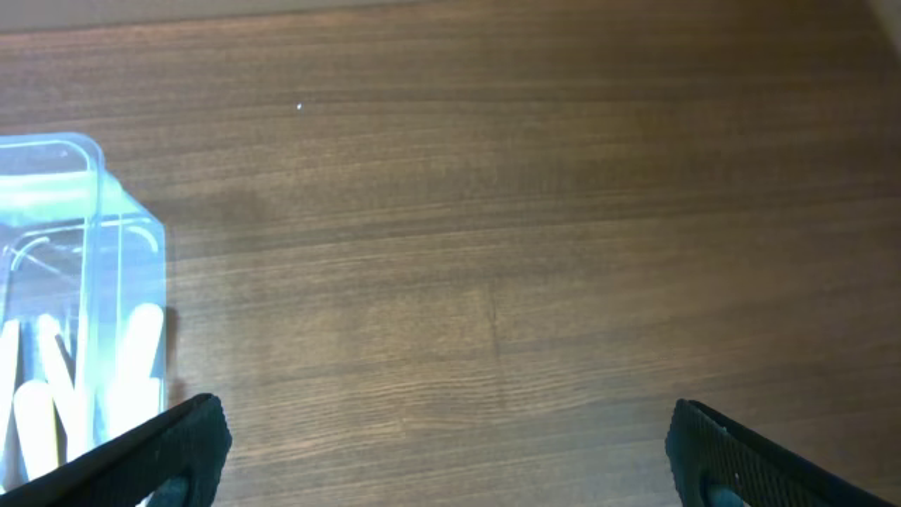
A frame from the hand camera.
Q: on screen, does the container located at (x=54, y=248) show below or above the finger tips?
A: above
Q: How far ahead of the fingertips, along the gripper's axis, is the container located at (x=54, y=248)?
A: 231 mm
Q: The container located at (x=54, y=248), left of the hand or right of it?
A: left
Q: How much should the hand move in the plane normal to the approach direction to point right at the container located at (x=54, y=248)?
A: left by 292 mm / down by 65 mm
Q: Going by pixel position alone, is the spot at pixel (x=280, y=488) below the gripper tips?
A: yes
